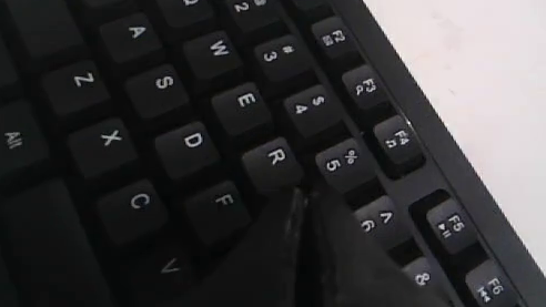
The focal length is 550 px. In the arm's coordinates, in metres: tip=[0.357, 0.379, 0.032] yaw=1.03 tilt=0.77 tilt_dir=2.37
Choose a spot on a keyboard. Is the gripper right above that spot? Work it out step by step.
Keyboard: at (165, 62)
Going straight down, the gripper lands at: (278, 264)
Gap right in the picture ≈ -0.034 m
Gap up in the picture ≈ 0.057 m
Picture right, in the arm's axes = (cos(yaw), sin(yaw)) = (cos(1.03), sin(1.03)) = (0.515, 0.857)
Picture up, in the arm's axes = (-sin(yaw), cos(yaw)) = (-0.857, 0.515)
Move = gap right · picture right + gap up · picture up = -0.034 · (0.515, 0.857) + 0.057 · (-0.857, 0.515) = (-0.066, 0.000) m
Goal = tip + move = (0.357, 0.379) + (-0.066, 0.000) = (0.291, 0.379) m
Length of the move = √((-0.066)² + 0.000²) = 0.066 m
Lined up (within 0.02 m)? 0.066 ≥ 0.02, so no
